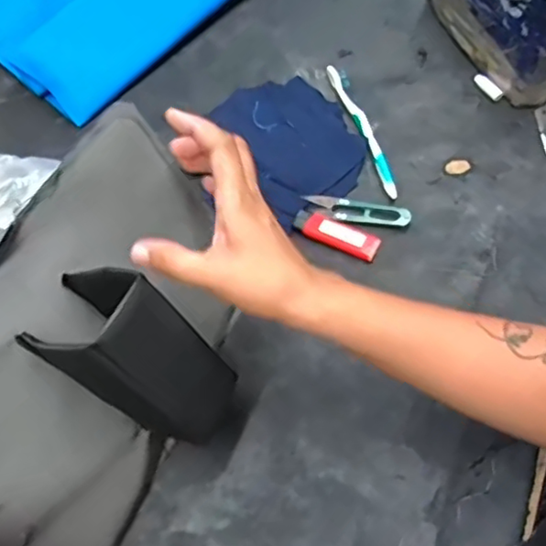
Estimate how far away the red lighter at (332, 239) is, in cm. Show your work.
Edge pixels: (295, 217), (377, 251)
Actual size parallel to the image plane: about 8.1 cm
Size in pixels = sqrt((377 - 295)^2 + (251 - 217)^2) = 89 px
Focal length: about 610 px
Depth = focal length * actual size / size in pixels = 610 * 8.1 / 89 = 55.5 cm
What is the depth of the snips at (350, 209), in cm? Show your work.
Edge pixels: (302, 197), (411, 215)
Actual size parallel to the image plane: about 10.3 cm
Size in pixels = sqrt((411 - 302)^2 + (215 - 197)^2) = 110 px
Depth = focal length * actual size / size in pixels = 610 * 10.3 / 110 = 57.1 cm
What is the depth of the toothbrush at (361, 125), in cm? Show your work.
Edge pixels: (330, 65), (397, 198)
Actual size parallel to the image plane: about 15.0 cm
Size in pixels = sqrt((397 - 330)^2 + (198 - 65)^2) = 149 px
Depth = focal length * actual size / size in pixels = 610 * 15.0 / 149 = 61.4 cm
